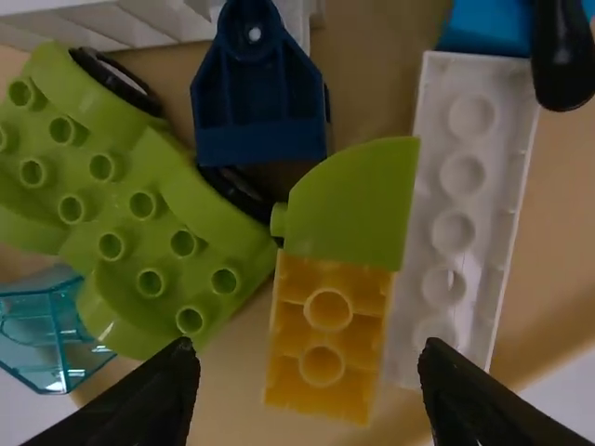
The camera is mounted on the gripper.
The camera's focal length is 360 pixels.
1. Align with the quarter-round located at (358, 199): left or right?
right
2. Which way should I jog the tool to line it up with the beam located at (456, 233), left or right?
right
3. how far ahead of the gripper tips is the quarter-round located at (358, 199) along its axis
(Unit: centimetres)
1.1 cm
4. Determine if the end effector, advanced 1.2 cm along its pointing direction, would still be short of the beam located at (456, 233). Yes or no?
yes
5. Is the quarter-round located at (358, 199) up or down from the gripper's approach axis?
up
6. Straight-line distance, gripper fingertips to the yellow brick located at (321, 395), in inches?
0.5 in
